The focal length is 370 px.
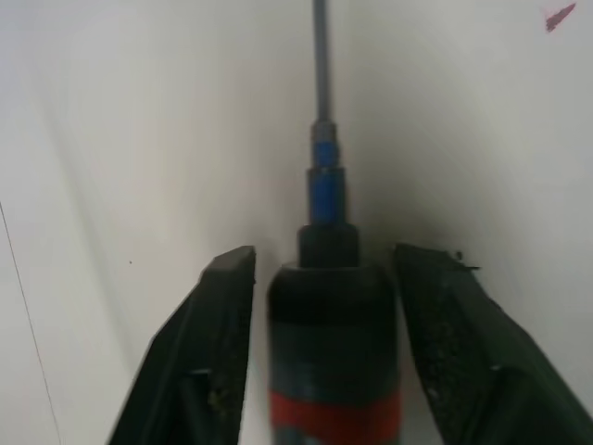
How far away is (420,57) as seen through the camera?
0.304 feet

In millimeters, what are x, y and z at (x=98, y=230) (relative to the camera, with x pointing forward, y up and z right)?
(145, -2, -79)

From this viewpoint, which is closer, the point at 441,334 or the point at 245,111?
the point at 441,334

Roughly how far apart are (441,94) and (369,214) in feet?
0.117

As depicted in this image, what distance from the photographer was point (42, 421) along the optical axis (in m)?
0.173

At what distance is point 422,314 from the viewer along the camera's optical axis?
8.5 cm

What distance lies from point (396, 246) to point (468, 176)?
25 millimetres

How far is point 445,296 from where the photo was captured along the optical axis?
7.5 centimetres

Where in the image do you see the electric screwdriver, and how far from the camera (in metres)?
[334,353], 0.082 metres

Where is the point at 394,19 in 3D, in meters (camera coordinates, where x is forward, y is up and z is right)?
(0.094, 0.054, 0.026)

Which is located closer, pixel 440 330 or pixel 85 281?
pixel 440 330

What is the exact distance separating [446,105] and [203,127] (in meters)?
0.074

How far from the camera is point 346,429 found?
0.080 meters

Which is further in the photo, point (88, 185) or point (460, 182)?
point (88, 185)

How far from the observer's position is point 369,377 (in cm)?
8.2

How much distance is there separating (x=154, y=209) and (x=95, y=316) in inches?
2.24

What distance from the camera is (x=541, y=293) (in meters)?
0.084

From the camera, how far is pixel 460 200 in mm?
91
